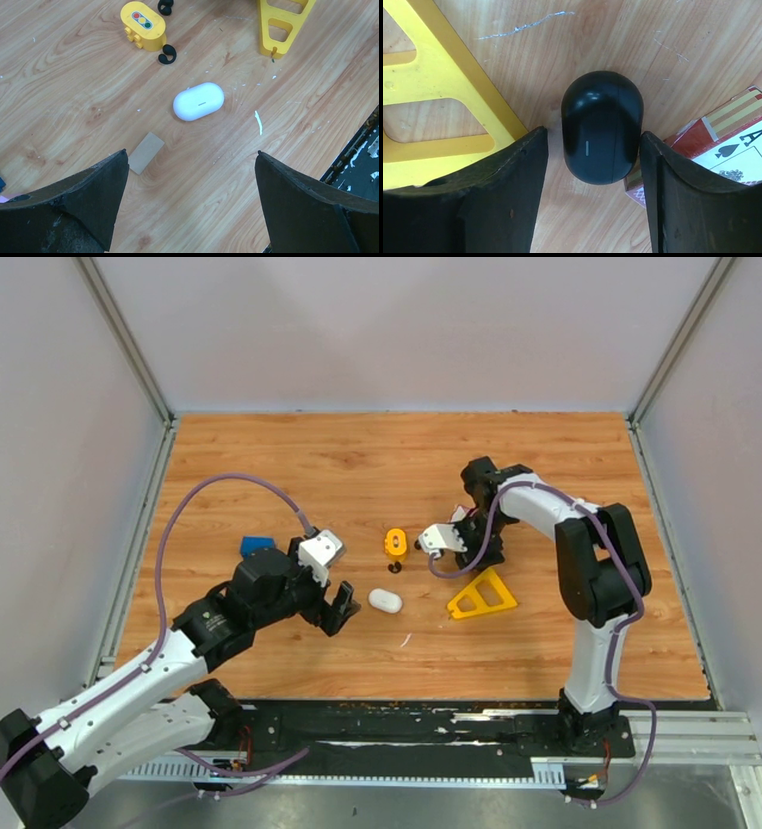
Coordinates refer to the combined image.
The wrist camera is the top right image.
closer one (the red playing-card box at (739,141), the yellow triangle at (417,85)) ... The yellow triangle
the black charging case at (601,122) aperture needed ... 3.8cm
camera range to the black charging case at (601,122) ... 12.0cm
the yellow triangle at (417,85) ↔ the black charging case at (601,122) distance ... 8.1cm
